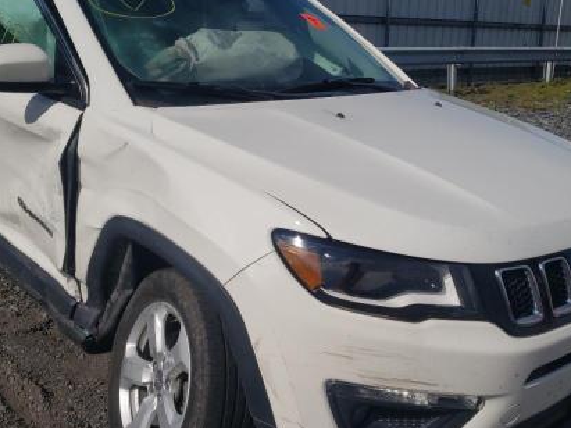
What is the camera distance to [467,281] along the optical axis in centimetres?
199

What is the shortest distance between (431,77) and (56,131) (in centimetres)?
1352

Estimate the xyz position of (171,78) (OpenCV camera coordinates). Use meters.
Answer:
(-0.43, -0.51, 2.84)

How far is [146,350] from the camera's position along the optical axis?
2532 mm

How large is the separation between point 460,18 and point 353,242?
19794 millimetres

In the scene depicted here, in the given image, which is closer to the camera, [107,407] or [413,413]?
[413,413]

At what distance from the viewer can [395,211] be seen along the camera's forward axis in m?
2.05

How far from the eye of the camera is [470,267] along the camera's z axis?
200 cm

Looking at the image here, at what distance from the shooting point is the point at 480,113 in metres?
3.35

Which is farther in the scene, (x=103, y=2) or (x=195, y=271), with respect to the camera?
(x=103, y=2)

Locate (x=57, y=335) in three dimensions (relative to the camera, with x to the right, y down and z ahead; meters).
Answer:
(-1.12, 0.60, 3.63)

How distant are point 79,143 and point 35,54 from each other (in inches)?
15.2

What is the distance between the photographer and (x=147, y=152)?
2.41 metres

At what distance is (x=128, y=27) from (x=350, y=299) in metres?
1.58

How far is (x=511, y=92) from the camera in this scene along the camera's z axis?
586 inches

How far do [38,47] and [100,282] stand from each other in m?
0.92

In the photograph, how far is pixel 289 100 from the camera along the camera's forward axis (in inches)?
115

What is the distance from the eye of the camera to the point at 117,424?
256 cm

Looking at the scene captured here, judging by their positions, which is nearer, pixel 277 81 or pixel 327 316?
pixel 327 316

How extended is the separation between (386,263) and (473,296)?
0.24m

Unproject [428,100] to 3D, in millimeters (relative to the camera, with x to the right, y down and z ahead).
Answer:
(628, -498, 3384)
